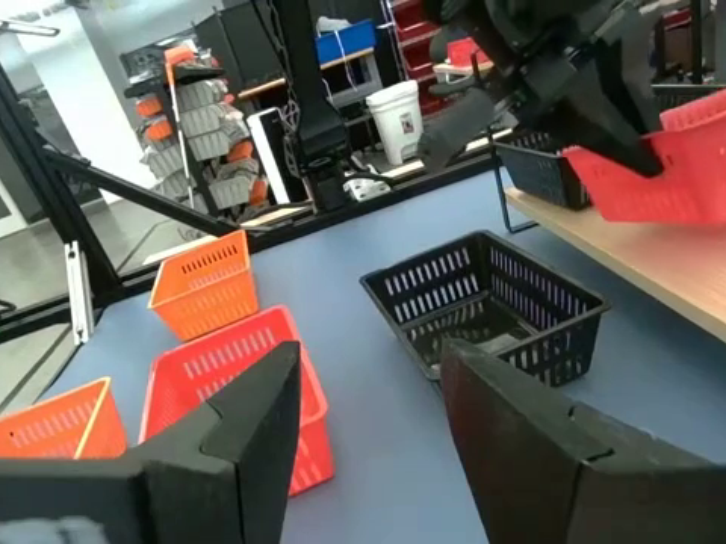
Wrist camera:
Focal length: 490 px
Prompt: Is the spot at pixel column 315, row 176 more in the foreground than the spot at pixel column 660, row 201?
Response: Nope

Prompt: The spot at pixel column 288, row 458 — depth?
Response: About 0.086 m

Prompt: In three-dimensional space, how far apart are the spot at pixel column 288, row 458 and the spot at pixel column 469, row 106?
Response: About 0.225 m

Prompt: I'd like the distance from the camera to the spot at pixel column 18, row 163.
Response: About 0.605 m

